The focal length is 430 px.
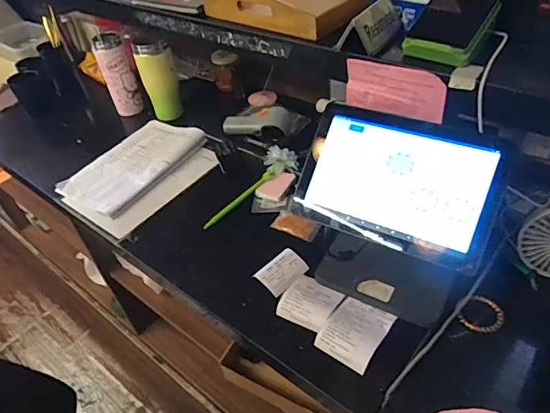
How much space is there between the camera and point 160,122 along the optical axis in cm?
107.5

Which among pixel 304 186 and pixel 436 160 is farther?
pixel 304 186

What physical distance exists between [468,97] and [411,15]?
17.0 cm

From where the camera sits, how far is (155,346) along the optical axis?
1542 mm

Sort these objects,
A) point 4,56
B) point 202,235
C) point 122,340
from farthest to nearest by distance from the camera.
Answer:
point 122,340
point 4,56
point 202,235

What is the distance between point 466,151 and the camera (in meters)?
0.518

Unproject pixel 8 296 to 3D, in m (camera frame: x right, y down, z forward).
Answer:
(-1.145, 0.387, 1.859)

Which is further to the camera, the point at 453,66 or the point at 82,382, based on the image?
the point at 82,382

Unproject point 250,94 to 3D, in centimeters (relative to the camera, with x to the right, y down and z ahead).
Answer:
(-6.4, -29.6, 114.2)

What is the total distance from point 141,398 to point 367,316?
3.753ft

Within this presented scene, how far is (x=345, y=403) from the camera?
56.2cm

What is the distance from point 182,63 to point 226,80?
0.724 feet

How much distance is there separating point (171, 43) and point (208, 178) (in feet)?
1.969

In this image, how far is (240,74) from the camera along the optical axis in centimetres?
113.3

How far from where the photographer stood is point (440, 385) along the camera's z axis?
1.869 feet

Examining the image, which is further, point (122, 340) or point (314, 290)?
point (122, 340)

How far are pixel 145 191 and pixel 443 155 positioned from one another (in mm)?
602

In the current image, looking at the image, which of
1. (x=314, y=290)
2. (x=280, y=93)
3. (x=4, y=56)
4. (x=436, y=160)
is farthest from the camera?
(x=4, y=56)

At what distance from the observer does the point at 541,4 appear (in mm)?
527

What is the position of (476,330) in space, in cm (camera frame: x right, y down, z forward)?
(28.3, 17.5, 60.9)

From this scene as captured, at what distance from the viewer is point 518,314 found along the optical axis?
611mm

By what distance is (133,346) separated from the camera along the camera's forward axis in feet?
5.229

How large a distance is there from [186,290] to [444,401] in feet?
1.360
